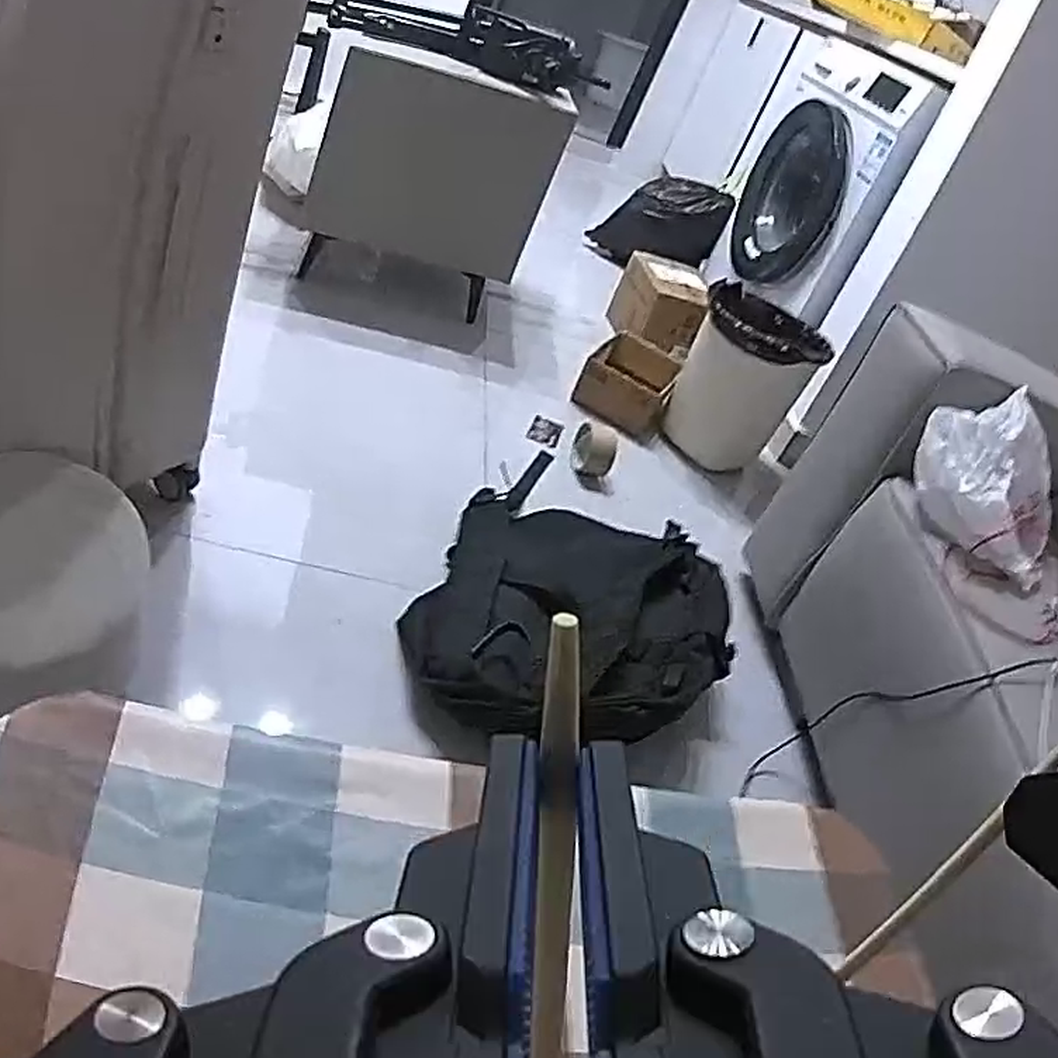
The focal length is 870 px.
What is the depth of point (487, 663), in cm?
93.9
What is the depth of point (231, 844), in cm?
40.4
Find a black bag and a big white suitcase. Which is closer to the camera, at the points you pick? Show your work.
Black bag: pixel (650, 602), depth ≈ 109.9 cm
Big white suitcase: pixel (103, 24), depth ≈ 54.0 cm
Comparison: 54.0 < 109.9
Closer to the camera: big white suitcase
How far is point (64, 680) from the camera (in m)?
0.641
